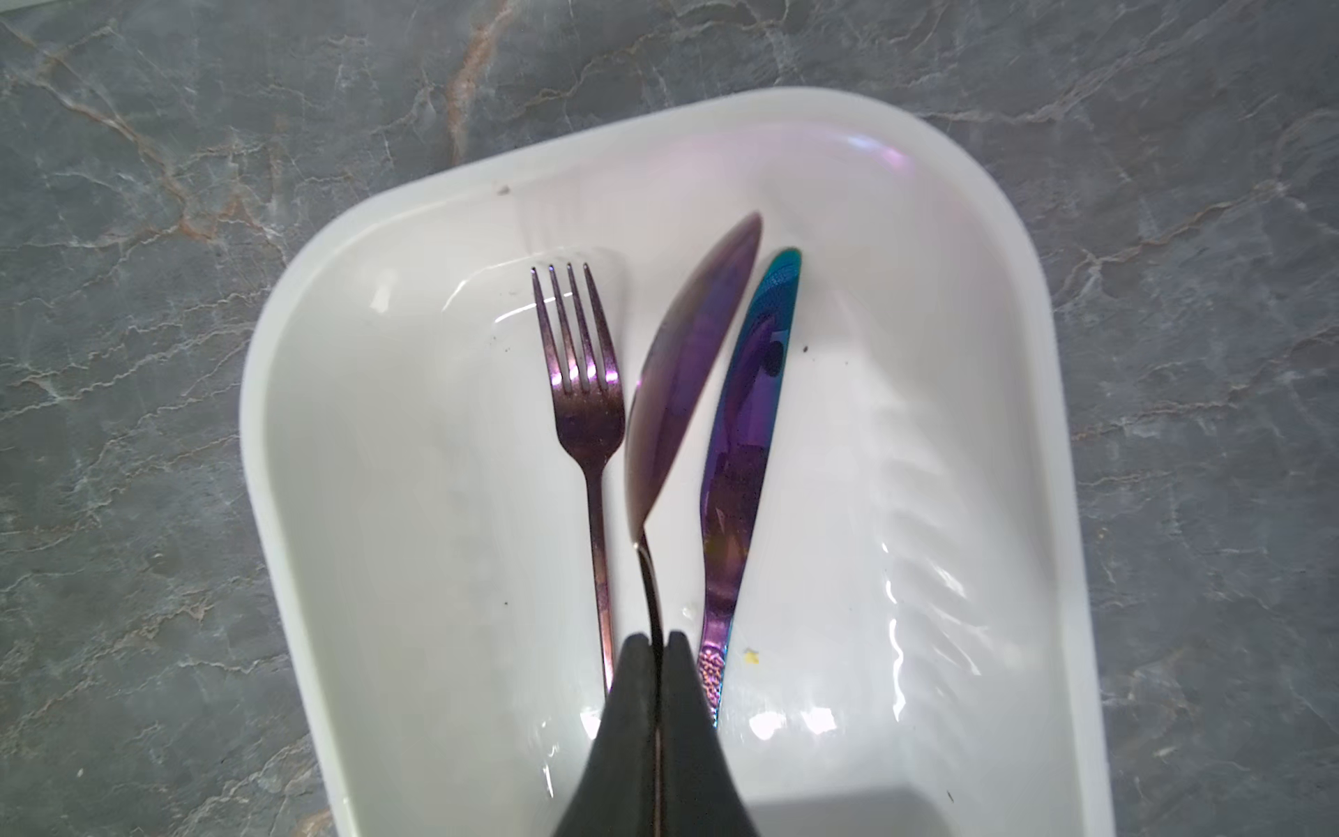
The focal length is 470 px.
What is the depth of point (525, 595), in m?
0.164
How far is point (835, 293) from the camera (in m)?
0.147
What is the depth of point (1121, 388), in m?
0.146
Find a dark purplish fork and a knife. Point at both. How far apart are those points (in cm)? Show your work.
Dark purplish fork: at (588, 388), depth ≈ 15.3 cm
Knife: at (750, 393), depth ≈ 14.9 cm
Gap across the image ≈ 5.2 cm
Depth gap = 15.3 - 14.9 = 0.4 cm
Straight-line distance = √(gap across the image² + depth gap²) = √(5.2² + 0.4²) = 5.2 cm
